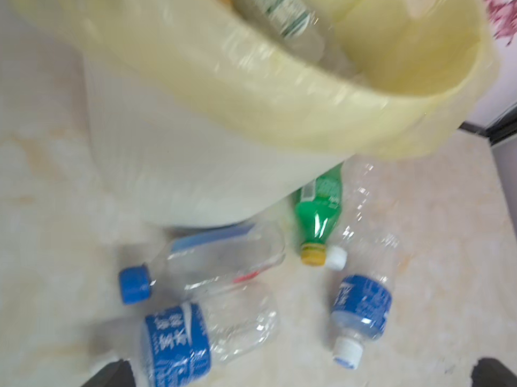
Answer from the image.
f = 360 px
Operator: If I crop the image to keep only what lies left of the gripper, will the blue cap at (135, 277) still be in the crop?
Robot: yes
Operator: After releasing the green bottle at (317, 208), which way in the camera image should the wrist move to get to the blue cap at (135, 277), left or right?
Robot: left
